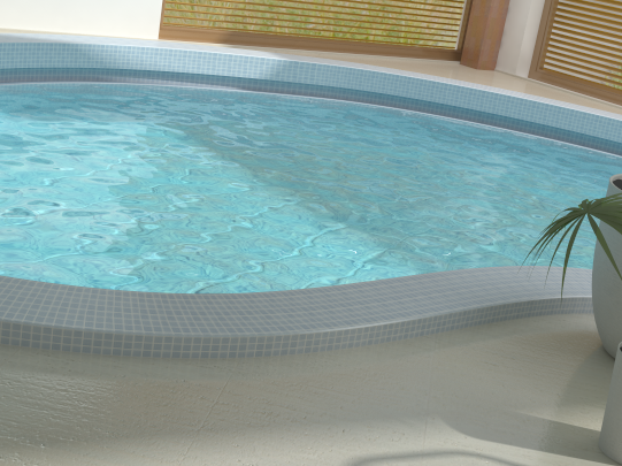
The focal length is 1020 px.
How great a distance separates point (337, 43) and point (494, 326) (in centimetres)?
763

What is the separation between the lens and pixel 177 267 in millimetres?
4750

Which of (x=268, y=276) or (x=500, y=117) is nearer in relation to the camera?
(x=268, y=276)

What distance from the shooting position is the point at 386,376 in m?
3.35

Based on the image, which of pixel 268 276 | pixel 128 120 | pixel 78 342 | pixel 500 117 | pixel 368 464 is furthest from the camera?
pixel 500 117

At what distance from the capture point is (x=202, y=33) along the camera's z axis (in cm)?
1016

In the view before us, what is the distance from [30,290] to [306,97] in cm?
654

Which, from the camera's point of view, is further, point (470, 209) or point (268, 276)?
point (470, 209)

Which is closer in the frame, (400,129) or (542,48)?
(400,129)

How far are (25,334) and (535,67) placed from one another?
964 centimetres

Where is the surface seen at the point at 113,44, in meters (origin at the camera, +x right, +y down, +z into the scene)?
(-1.66, -1.58, 8.61)

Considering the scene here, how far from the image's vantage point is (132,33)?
31.3 ft

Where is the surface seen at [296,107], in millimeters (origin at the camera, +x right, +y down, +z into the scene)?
(-132, -1116, 9095)

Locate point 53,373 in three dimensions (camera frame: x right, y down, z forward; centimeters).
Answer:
(-75, 41, 300)

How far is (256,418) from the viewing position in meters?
2.93

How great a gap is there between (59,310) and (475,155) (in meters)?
5.61

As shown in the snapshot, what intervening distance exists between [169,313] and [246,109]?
5421mm

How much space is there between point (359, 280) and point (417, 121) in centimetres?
469

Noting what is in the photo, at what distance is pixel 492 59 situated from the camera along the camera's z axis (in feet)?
39.2

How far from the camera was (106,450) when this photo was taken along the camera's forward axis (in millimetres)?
2644

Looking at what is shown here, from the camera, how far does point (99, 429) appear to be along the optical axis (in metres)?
2.74

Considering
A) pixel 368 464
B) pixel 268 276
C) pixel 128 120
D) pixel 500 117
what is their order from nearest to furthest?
pixel 368 464
pixel 268 276
pixel 128 120
pixel 500 117

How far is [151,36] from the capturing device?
9.66 m
